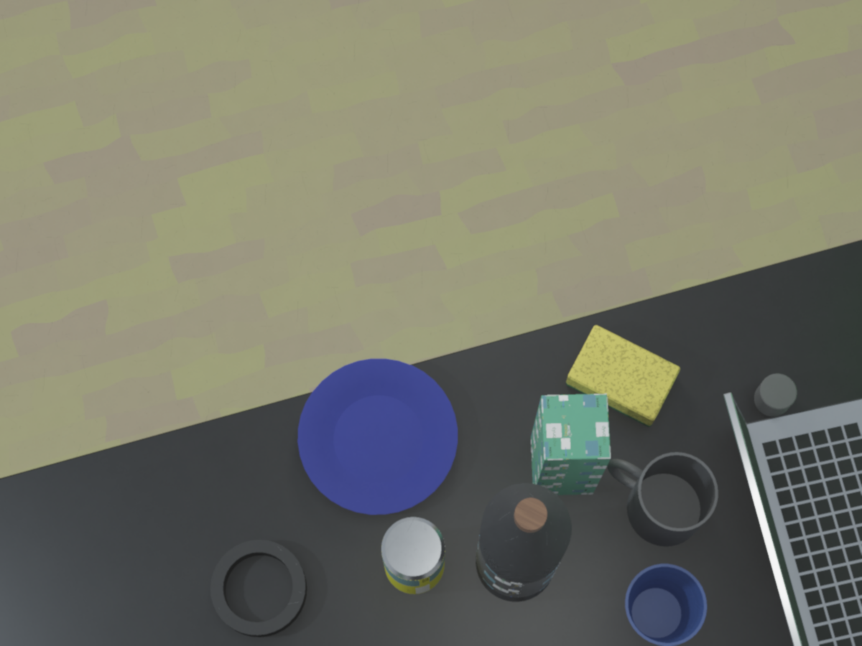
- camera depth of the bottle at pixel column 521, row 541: 5.1ft
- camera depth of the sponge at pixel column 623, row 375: 6.0ft
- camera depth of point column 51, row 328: 9.3ft
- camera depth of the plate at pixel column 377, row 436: 6.1ft
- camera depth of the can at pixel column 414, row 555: 5.5ft
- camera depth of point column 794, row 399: 6.0ft
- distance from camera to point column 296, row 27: 9.9ft
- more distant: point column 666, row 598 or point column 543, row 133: Point column 543, row 133
